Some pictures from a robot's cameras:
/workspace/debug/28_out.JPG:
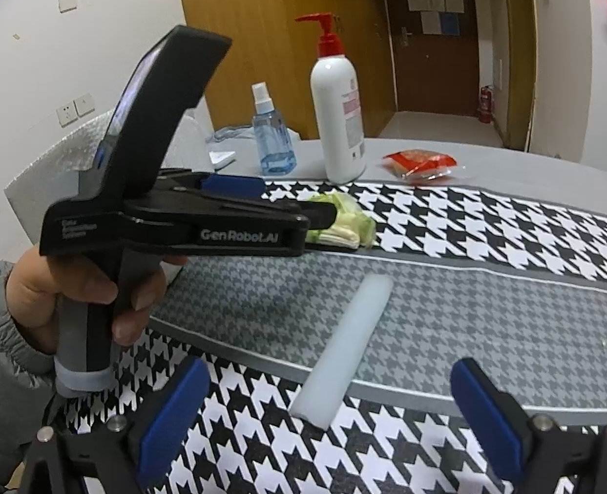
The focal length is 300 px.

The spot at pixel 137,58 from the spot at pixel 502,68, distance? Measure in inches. A straight line from the spot at pixel 137,58 to the spot at pixel 502,68 would be 117.0 inches long.
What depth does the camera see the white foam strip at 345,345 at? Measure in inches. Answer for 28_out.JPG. The z-distance from the camera to the white foam strip at 345,345 is 6.3 inches.
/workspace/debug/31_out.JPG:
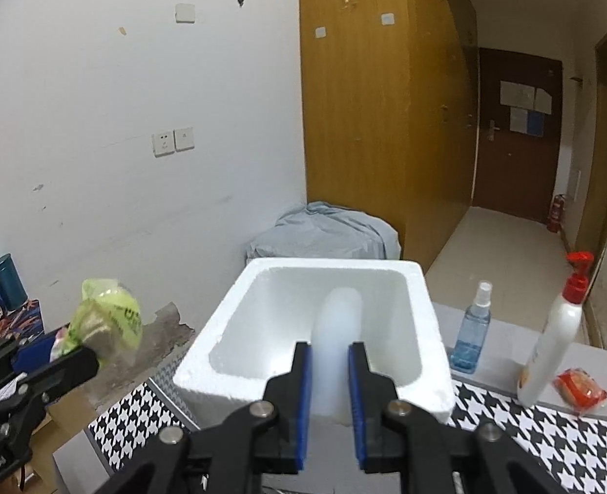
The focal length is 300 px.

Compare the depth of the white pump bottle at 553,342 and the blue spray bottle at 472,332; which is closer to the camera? Depth-wise, of the white pump bottle at 553,342 and the blue spray bottle at 472,332, the nearer is the white pump bottle.
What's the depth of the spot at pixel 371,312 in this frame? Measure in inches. The spot at pixel 371,312 appears at a camera distance of 11.6 inches.
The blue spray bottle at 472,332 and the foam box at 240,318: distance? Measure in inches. Between the blue spray bottle at 472,332 and the foam box at 240,318, the distance is 10.6 inches.
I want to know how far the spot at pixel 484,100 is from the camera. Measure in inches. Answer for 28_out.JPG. Seen from the camera, the spot at pixel 484,100 lies at a depth of 105.7 inches.
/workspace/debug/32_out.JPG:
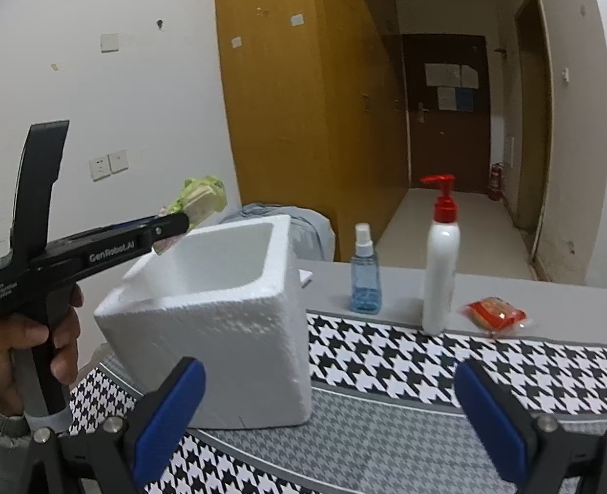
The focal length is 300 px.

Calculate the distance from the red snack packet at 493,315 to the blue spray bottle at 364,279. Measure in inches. Taking depth into account, the red snack packet at 493,315 and the blue spray bottle at 364,279 are 7.4 inches apart.
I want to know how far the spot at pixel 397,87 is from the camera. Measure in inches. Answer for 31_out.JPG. The camera depth at the spot at pixel 397,87 is 45.1 inches.
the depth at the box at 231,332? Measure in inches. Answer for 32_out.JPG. Measured from the camera, the box at 231,332 is 8.3 inches away.
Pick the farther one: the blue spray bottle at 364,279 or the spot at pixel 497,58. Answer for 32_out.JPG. When the blue spray bottle at 364,279 and the spot at pixel 497,58 are compared by camera distance, the farther is the spot at pixel 497,58.
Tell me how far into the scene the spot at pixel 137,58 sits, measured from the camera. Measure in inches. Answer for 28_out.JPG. The spot at pixel 137,58 is at a depth of 41.2 inches.
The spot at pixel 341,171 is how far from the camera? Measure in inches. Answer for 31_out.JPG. The distance from the camera to the spot at pixel 341,171 is 59.0 inches.
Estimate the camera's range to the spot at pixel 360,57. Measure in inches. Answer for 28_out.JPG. The z-distance from the camera to the spot at pixel 360,57 is 80.1 inches.
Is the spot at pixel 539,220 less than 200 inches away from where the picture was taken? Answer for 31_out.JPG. yep
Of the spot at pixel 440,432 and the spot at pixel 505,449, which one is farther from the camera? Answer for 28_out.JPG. Of the spot at pixel 505,449 and the spot at pixel 440,432, the one farther from the camera is the spot at pixel 440,432.
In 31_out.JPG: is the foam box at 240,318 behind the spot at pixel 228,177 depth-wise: nope
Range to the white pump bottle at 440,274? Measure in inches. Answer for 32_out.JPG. The depth of the white pump bottle at 440,274 is 12.4 inches.
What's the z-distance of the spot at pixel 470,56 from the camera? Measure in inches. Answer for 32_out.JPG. In camera coordinates, the spot at pixel 470,56 has a depth of 103.8 inches.
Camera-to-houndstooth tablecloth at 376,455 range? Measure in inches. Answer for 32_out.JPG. The houndstooth tablecloth at 376,455 has a depth from the camera of 8.7 inches.
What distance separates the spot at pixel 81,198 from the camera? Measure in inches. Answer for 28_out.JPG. The spot at pixel 81,198 appears at a camera distance of 3.6 inches.
